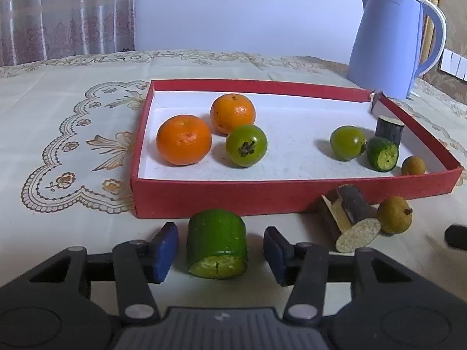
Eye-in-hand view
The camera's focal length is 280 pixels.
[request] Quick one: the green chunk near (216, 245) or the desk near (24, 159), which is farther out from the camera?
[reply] the desk
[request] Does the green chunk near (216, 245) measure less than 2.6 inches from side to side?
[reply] yes
